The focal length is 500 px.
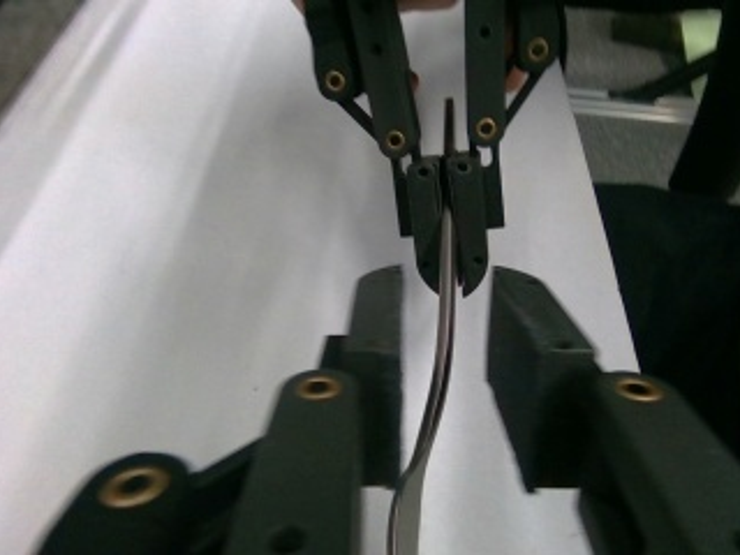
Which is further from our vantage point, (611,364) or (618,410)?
(611,364)

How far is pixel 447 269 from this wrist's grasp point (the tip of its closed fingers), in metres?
0.03

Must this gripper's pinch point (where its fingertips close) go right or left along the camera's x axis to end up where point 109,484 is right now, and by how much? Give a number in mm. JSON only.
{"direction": "left", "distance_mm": 47}

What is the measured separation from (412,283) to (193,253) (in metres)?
0.08

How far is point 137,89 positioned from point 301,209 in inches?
4.33

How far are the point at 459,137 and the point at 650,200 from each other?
0.539ft

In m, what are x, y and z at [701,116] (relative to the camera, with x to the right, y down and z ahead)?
(0.268, -0.130, 0.386)

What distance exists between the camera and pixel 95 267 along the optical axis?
0.19 m

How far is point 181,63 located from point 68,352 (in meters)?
0.16

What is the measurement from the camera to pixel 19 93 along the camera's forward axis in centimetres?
23.9

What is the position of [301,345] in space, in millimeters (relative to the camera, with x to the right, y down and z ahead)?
(-23, 23, 172)

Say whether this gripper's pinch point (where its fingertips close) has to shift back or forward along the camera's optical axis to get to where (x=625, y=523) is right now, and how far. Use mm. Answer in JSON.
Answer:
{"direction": "back", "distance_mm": 50}

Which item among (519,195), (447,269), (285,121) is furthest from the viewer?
(285,121)

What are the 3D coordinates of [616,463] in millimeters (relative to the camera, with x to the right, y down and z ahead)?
(31, 23, 60)

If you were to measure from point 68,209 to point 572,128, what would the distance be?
222 millimetres

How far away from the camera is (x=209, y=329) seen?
0.17m

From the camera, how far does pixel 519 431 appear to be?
86 mm

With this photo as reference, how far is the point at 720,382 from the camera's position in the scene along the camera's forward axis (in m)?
0.25

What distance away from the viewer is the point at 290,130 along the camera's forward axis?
9.01 inches

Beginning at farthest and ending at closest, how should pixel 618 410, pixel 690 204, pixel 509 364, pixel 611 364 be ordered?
1. pixel 690 204
2. pixel 611 364
3. pixel 509 364
4. pixel 618 410

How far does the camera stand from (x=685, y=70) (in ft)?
3.49

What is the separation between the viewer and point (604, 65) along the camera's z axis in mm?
1200

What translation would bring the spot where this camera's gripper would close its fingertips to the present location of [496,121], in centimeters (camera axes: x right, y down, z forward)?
(1.6, -4.8, 2.0)

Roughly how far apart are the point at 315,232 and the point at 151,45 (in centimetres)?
15.0

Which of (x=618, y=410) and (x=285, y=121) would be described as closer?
(x=618, y=410)

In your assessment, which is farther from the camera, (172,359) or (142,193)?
(142,193)

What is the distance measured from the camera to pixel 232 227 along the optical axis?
19.9 centimetres
